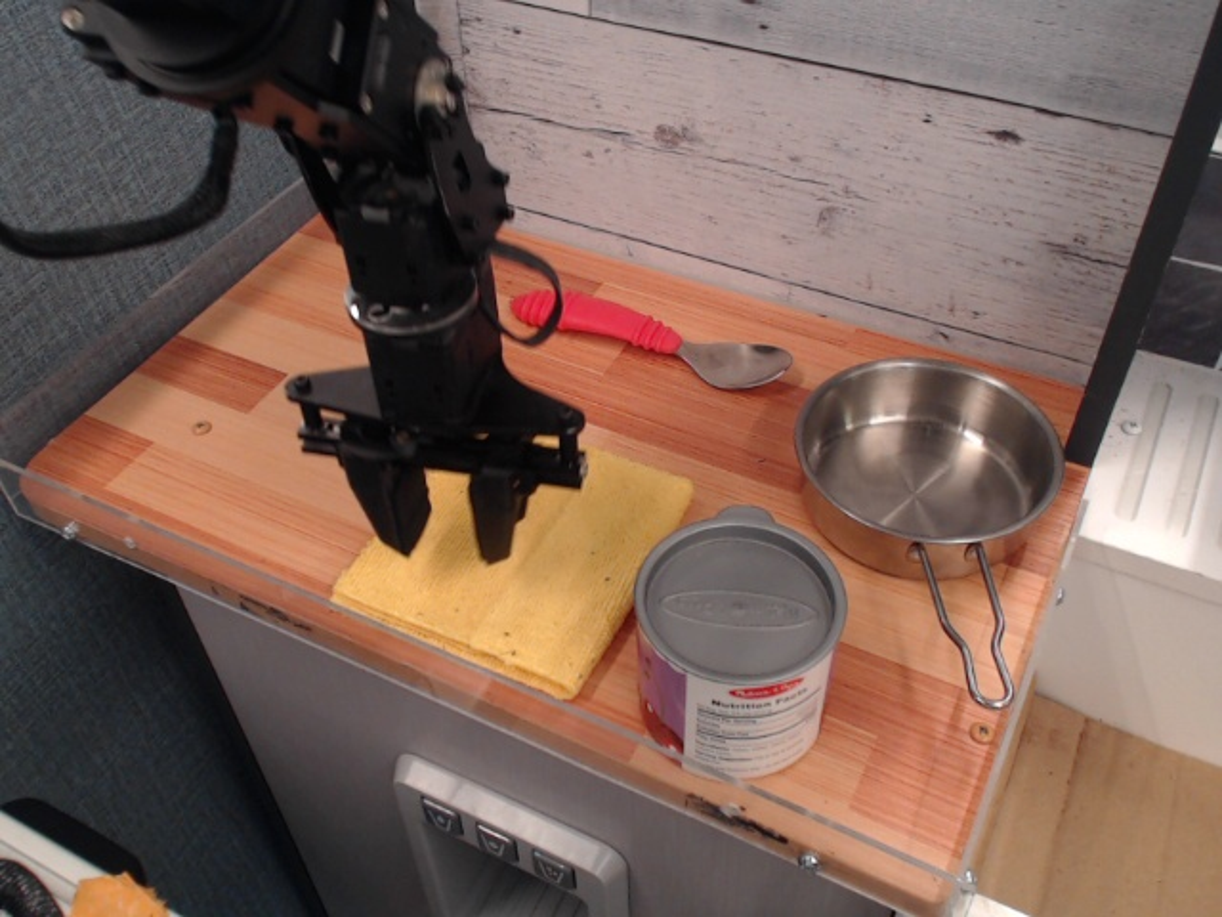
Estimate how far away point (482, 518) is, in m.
0.40
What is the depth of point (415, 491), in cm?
43.5
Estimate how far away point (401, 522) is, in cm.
42.6
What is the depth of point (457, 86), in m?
0.31
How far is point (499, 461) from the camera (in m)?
0.39
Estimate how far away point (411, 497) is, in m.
0.43
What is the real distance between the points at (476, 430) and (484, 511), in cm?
3.4
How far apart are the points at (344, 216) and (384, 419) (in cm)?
7.7
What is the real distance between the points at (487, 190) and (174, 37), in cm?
12.3
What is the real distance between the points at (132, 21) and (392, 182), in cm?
10.8
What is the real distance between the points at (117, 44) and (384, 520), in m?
0.20
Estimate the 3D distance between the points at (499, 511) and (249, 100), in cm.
16.8
